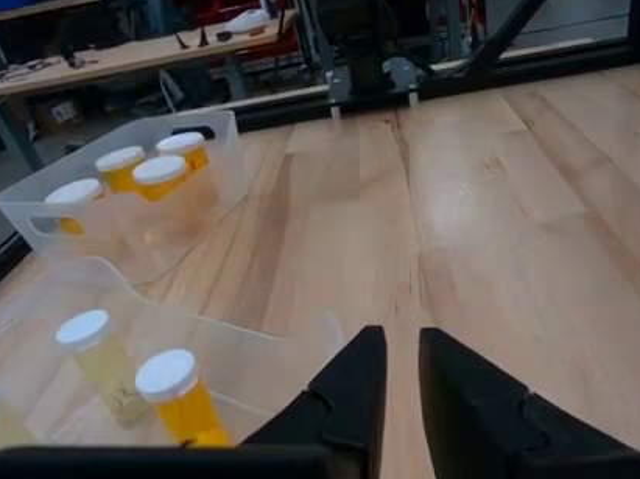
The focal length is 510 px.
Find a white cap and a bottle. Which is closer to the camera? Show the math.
White cap: pixel (167, 372), depth ≈ 22.1 cm
Bottle: pixel (84, 335), depth ≈ 25.7 cm
Comparison: 22.1 < 25.7
Answer: white cap
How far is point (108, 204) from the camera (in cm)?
40.7
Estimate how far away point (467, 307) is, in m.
0.323
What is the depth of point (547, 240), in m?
0.370
